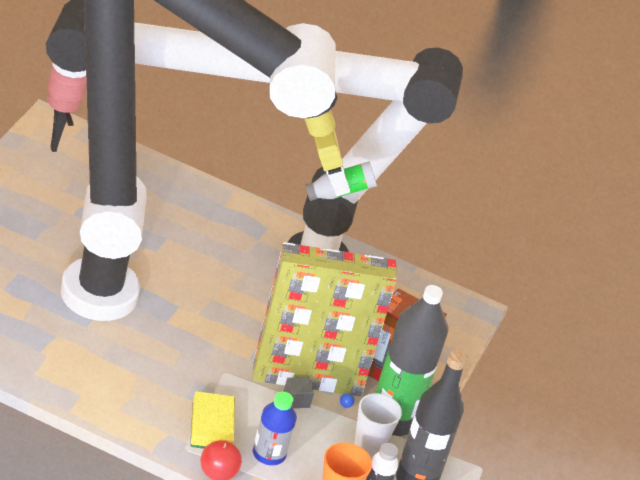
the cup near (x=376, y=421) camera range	3.85 m
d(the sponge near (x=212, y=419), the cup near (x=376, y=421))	0.29 m
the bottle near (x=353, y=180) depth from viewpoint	3.79 m
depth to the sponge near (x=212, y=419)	3.78 m
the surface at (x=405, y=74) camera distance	3.84 m
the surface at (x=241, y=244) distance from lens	4.18 m
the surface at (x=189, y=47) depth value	3.88 m
